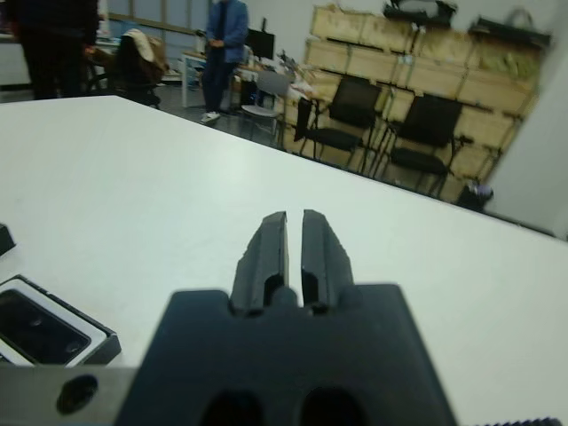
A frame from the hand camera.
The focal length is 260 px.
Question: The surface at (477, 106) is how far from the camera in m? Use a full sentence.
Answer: The image puts the surface at (477, 106) at a depth of 2.30 metres.

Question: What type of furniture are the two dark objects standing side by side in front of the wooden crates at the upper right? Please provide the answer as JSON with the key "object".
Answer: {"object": "chair"}

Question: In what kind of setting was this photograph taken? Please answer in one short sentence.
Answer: The photograph was taken indoors, in a room that resembles an office or workshop.

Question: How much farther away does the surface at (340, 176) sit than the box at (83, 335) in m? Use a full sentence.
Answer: With the box at (83, 335) set to zero depth, the surface at (340, 176) sits at 0.41 metres.

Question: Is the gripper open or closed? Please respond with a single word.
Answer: Closed

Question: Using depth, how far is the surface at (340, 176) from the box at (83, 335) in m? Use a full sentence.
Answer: A string stretched from the surface at (340, 176) to the box at (83, 335) would measure 0.51 metres.

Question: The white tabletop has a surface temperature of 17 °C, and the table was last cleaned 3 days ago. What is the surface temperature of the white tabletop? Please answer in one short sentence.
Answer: The surface temperature of the white tabletop is 17 °C.

